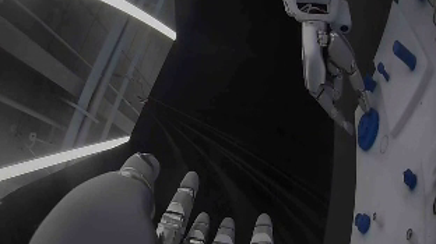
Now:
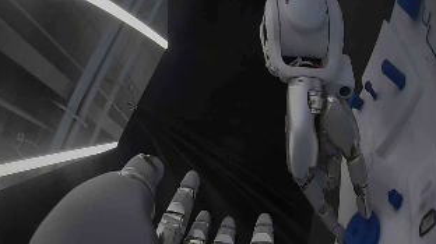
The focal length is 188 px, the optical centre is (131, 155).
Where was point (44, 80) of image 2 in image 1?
[53, 79]
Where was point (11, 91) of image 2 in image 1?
[22, 92]
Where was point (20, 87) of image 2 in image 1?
[30, 87]
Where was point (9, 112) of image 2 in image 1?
[20, 113]
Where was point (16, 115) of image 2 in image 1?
[27, 115]
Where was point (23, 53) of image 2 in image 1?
[31, 54]
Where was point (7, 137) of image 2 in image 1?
[19, 137]
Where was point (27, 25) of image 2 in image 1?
[34, 26]
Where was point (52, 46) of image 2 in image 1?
[60, 45]
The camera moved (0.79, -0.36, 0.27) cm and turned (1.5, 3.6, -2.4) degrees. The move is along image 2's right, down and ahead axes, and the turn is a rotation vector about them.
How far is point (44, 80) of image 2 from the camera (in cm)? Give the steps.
In image 1: (53, 79)
Lens distortion: too large to triangulate
Depth by eye ≈ 215.9 cm
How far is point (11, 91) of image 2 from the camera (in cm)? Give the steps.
In image 1: (22, 92)
Lens distortion: too large to triangulate
Depth by eye ≈ 195.5 cm
